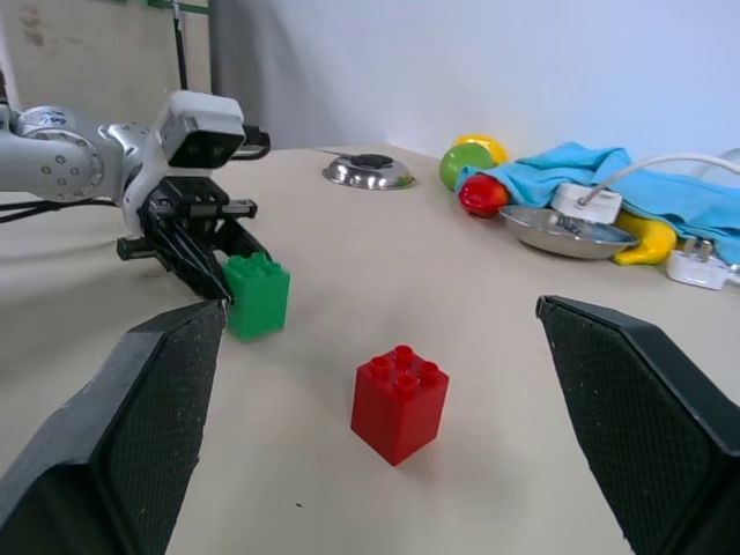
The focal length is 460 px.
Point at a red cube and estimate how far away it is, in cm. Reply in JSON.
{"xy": [400, 402], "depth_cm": 20.5}
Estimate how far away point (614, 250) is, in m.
0.470
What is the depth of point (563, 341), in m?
0.094
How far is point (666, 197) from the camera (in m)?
0.535
